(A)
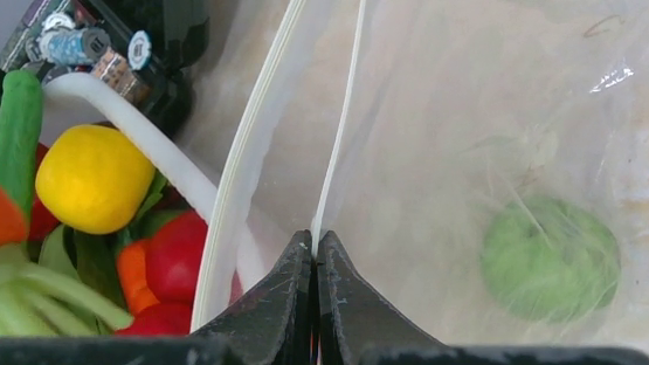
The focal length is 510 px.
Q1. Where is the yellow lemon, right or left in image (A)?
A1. Left

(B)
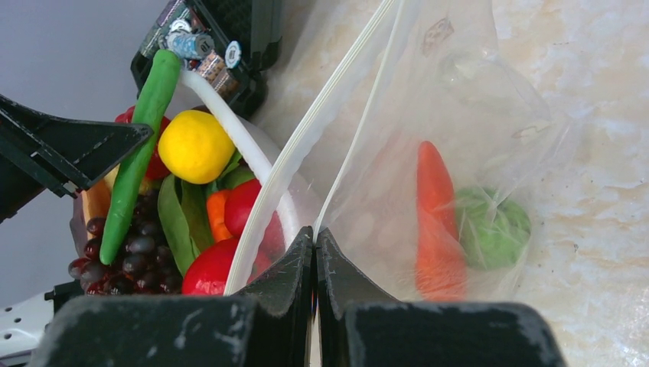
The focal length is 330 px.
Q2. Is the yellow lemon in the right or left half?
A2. Left

